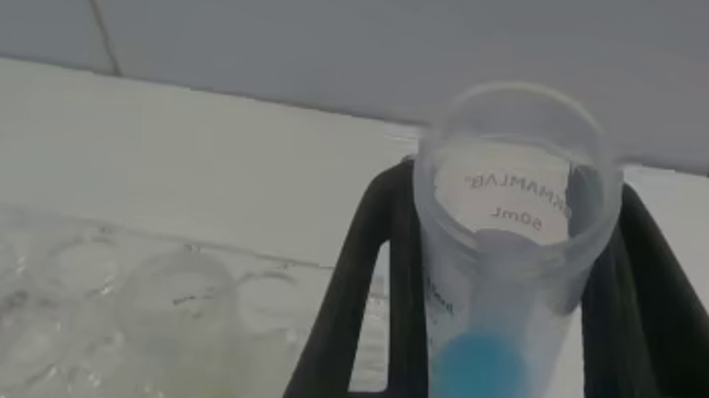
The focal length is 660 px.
Prompt: Which is closest to the camera between pixel (701, 81) and pixel (629, 352)?
1) pixel (629, 352)
2) pixel (701, 81)
Response: 1

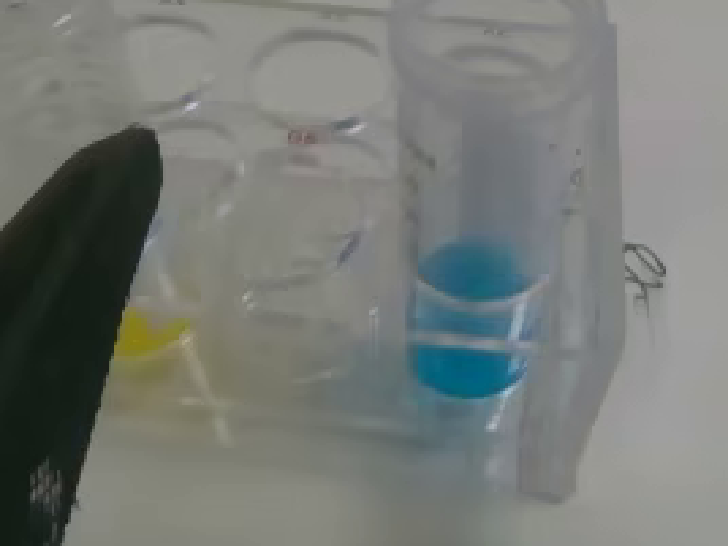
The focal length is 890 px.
Prompt: Which is closest to the camera between pixel (699, 221) and pixel (615, 468)?
1) pixel (699, 221)
2) pixel (615, 468)
Response: 2

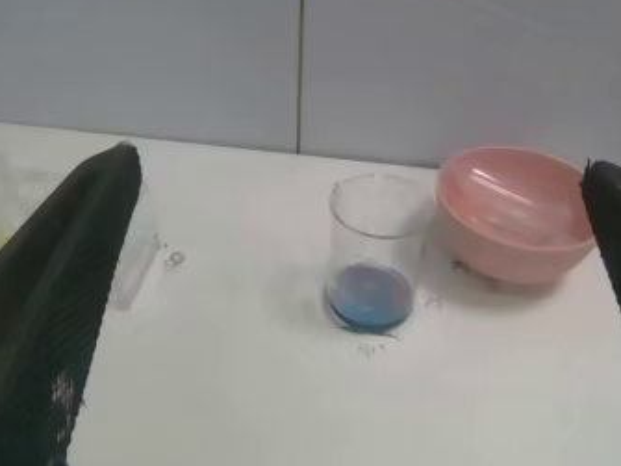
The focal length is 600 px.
Prompt: Which is closest to the camera between pixel (256, 69) and pixel (89, 457)?
1) pixel (89, 457)
2) pixel (256, 69)
Response: 1

